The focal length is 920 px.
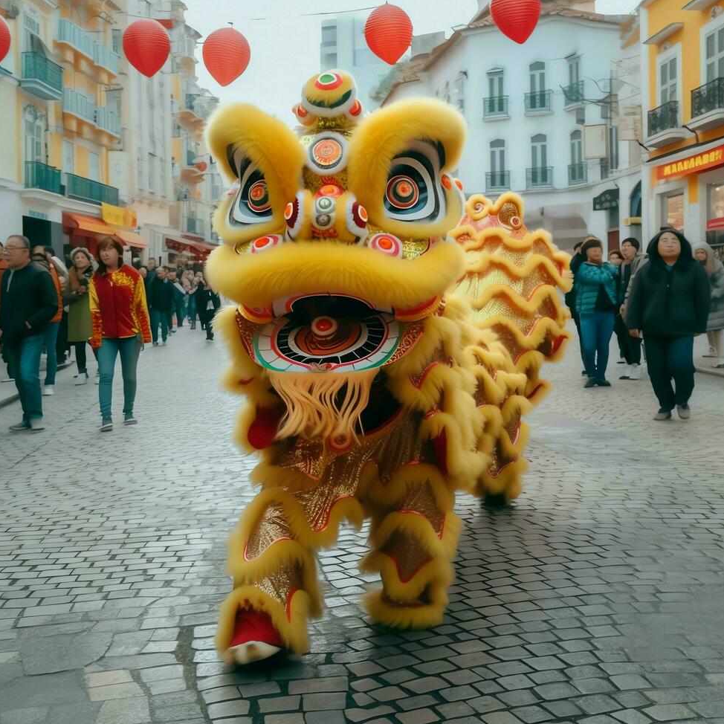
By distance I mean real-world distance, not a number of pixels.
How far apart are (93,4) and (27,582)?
33214 mm

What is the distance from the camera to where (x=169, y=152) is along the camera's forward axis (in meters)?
47.9

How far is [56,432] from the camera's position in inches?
342

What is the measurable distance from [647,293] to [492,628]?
5973 millimetres

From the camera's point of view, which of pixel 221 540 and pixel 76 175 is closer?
pixel 221 540

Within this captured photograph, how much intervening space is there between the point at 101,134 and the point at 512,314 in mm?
32617

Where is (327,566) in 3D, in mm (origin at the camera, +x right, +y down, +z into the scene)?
(-164, 969, 4386)

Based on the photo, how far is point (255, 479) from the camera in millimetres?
3363

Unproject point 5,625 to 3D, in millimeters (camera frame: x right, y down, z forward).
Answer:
(-1398, 1034, 3622)

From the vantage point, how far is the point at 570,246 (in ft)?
136

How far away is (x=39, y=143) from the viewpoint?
2899 centimetres

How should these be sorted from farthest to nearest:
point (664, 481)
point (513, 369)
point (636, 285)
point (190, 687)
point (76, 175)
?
point (76, 175) > point (636, 285) > point (664, 481) > point (513, 369) > point (190, 687)

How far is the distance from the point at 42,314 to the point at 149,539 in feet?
14.0

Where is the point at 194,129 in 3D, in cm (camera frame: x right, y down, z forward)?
(-998, -1382, 5498)

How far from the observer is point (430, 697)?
2874 millimetres

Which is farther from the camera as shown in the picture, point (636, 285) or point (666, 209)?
point (666, 209)

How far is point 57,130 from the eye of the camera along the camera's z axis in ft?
101

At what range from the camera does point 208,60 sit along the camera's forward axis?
9.68 m

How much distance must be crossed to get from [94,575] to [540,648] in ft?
6.91

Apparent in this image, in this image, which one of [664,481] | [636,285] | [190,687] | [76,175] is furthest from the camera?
[76,175]

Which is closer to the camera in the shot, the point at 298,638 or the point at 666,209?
the point at 298,638

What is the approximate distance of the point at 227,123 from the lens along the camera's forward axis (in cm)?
318

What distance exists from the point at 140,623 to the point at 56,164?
29595 mm
